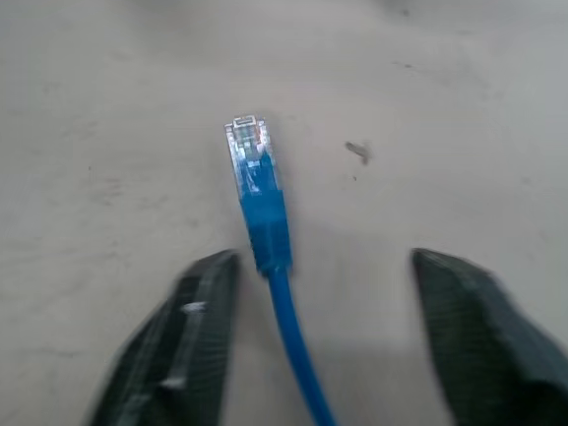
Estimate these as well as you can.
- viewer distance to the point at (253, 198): 10.1 cm
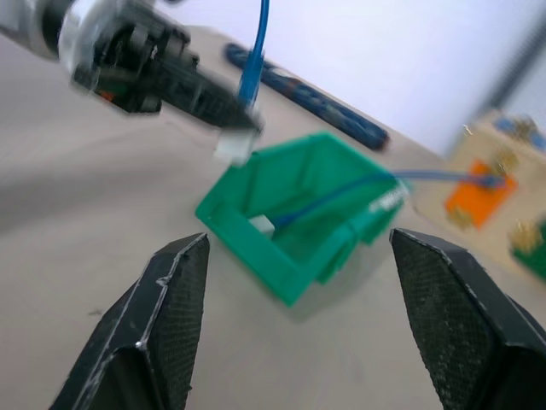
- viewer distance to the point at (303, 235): 33.9 cm
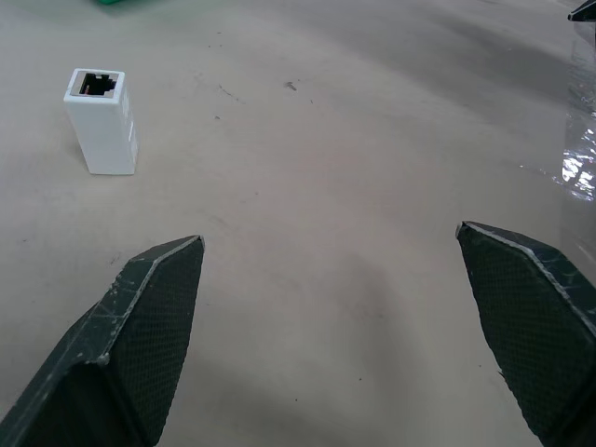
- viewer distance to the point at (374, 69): 22.7 cm
